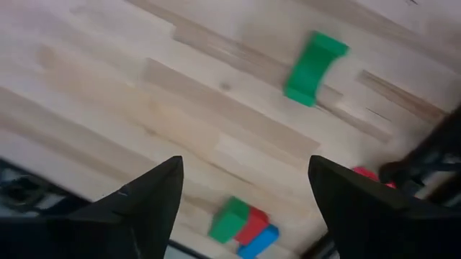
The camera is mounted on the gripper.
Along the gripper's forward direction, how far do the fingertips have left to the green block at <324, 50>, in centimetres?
11.3 centimetres forward.

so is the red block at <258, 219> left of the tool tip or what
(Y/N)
N

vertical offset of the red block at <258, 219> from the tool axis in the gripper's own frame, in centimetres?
The up/down move of the end effector in its own frame that lines it up with the red block at <258, 219> is 16.7 centimetres down.

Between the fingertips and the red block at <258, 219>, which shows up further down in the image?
The red block at <258, 219> is further down in the image.

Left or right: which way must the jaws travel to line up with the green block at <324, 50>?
Should be right.

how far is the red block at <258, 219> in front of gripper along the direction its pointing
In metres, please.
0.152 metres from the fingertips.

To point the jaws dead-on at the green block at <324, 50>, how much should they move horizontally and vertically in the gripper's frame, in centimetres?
It's 7.0 centimetres right and 4.8 centimetres up in the gripper's frame.

